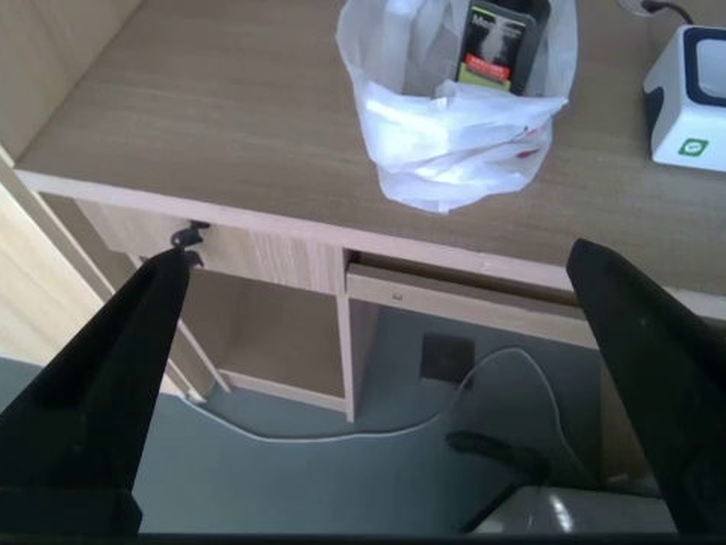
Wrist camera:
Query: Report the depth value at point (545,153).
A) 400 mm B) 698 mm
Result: A
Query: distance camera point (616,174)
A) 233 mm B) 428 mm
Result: B
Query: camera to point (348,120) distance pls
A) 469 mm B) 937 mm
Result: A
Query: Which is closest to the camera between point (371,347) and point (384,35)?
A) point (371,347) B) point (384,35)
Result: B
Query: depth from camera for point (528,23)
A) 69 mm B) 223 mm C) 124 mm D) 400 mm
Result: D
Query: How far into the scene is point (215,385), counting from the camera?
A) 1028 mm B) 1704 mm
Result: A
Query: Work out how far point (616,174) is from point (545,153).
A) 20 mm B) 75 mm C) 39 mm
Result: B
